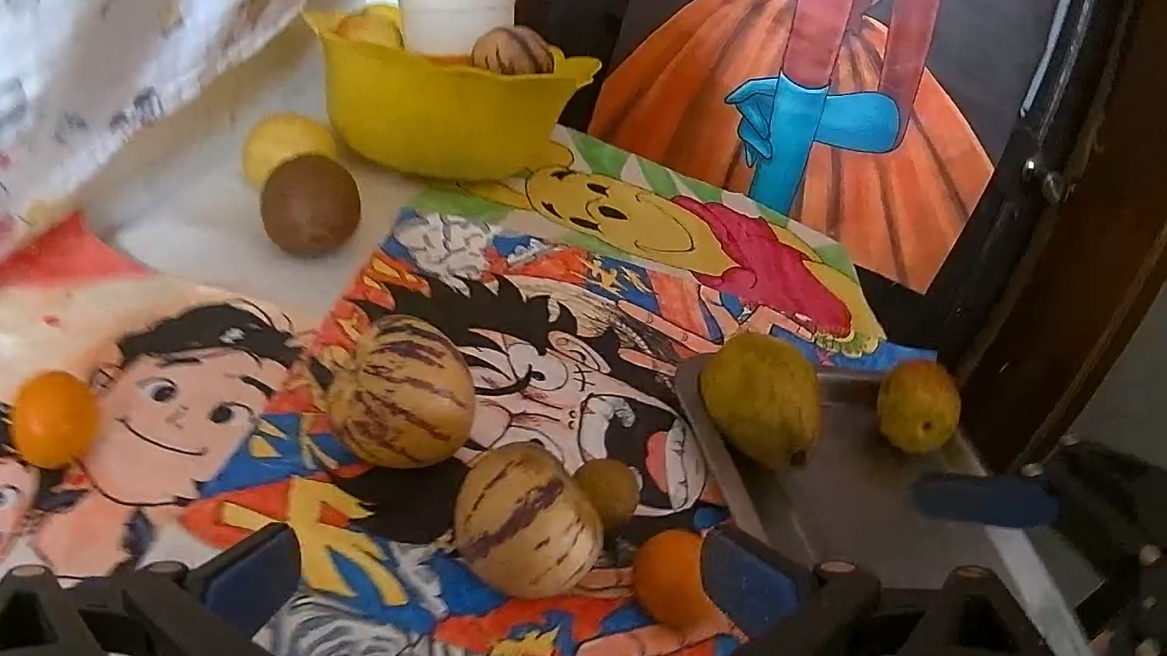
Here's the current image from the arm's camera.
Q1. If the photo is rotated 90 degrees clockwise, which ends up farther left: the white jar or the small orange located at 54,418?
A1. The small orange

Q2. If a spotlight sweeping sideways lit the small orange located at 54,418 first and then the striped melon-like fruit located at 527,520, which way was it moving, right or left?
A2. Right

Q3. Would the metal tray located at 836,510 appear on the right or left if this photo were shown unmirrored?
A3. Right

Q4. Suppose the gripper picks items starting from the bottom of the frame and working up. Which of the white jar or the small orange located at 54,418 does it pick second?
A4. The white jar

Q5. If an object sitting exactly at the photo's centre swapped places with the metal tray located at 836,510, which way would that object move, left or right?
A5. Right

Q6. Which piece, left or right, would the small orange located at 54,418 land in if the picture were sliced top to bottom at a point between the small orange located at 54,418 and the white jar?
A6. Left

